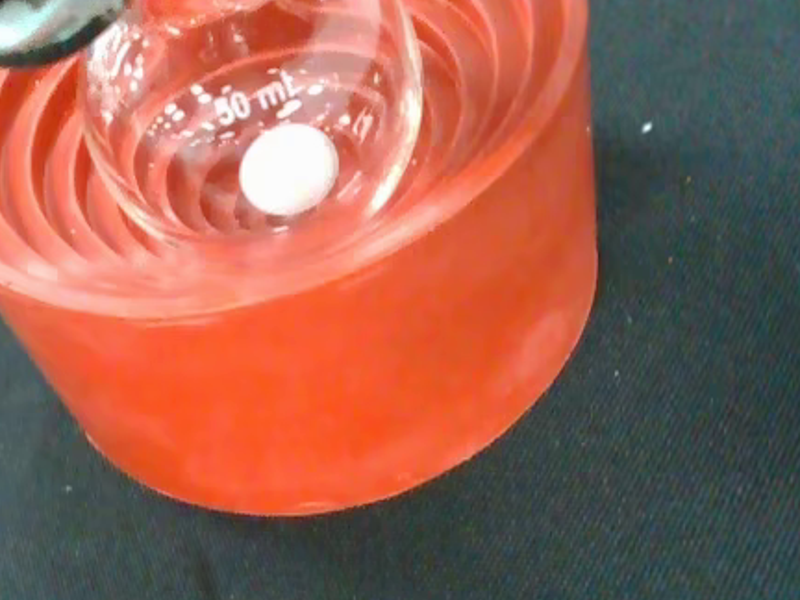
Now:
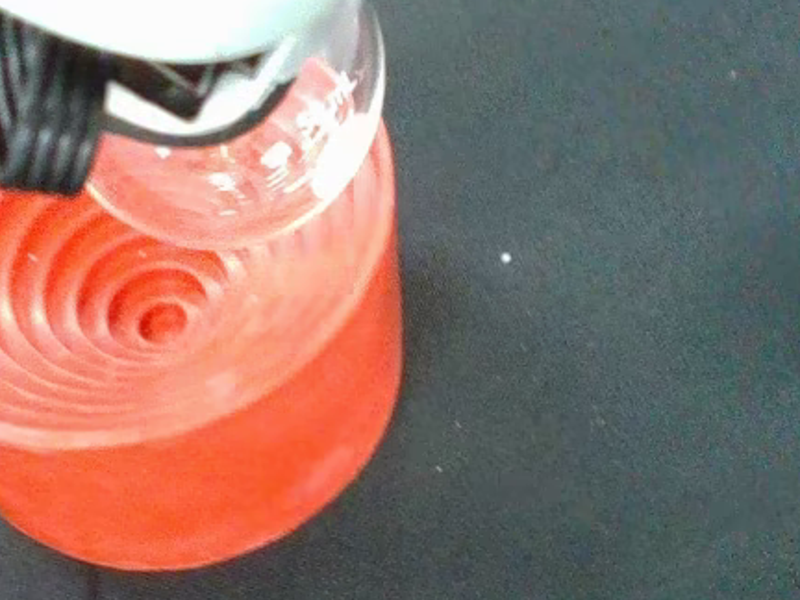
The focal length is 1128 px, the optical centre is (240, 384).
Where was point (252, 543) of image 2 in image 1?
[455, 455]
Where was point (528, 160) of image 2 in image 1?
[687, 8]
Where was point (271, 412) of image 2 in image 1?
[476, 236]
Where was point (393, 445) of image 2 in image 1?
[605, 322]
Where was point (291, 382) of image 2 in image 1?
[498, 189]
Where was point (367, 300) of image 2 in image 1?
[572, 88]
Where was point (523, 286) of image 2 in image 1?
[719, 129]
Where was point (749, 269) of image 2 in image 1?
out of view
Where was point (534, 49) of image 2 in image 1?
out of view
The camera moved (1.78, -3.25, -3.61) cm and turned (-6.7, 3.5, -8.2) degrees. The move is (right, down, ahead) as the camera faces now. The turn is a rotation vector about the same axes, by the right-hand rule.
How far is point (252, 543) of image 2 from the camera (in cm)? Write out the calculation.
Match in image 1: (455, 455)
Lens distortion: small
With the camera's turn undone = (455, 455) rotated by (6.7, -3.5, 8.2) degrees = (381, 348)
Disparity in y = 348 − 543 = -195 px
Pixels from centre = 348 − 384 = -36 px
Depth = (focal length × move down − pixels from centre × move ahead) / disparity = (1128 × (-3.25) − (-36) × (-3.61)) / (-195) = (-3666 − 129.96) / (-195) = -3795.96 / (-195) = 19.5 cm
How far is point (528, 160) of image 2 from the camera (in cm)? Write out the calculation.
Match in image 1: (687, 8)
Lens distortion: small
With the camera's turn undone = (687, 8) rotated by (6.7, -3.5, 8.2) degrees = (686, -68)
Disparity in y = -68 − 160 = -228 px
Pixels from centre = -68 − 384 = -452 px
Depth = (focal length × move down − pixels from centre × move ahead) / disparity = (1128 × (-3.25) − (-452) × (-3.61)) / (-228) = (-3666 − 1631.72) / (-228) = -5297.72 / (-228) = 23.2 cm
